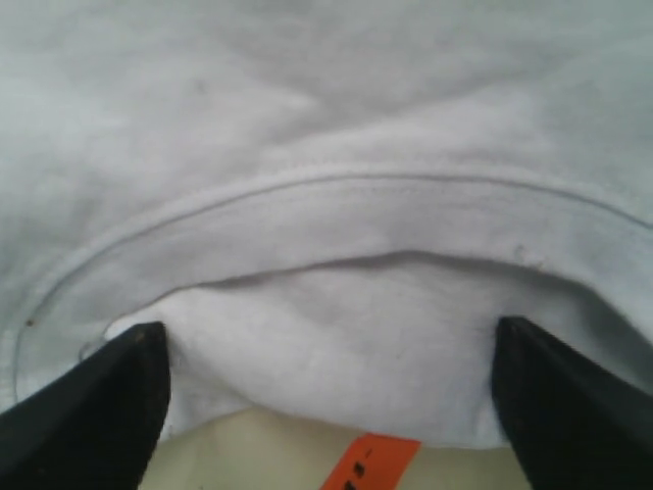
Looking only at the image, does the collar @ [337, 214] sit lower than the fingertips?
No.
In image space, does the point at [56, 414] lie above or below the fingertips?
Below.
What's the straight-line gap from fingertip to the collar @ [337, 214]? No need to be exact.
Approximately 4 cm.
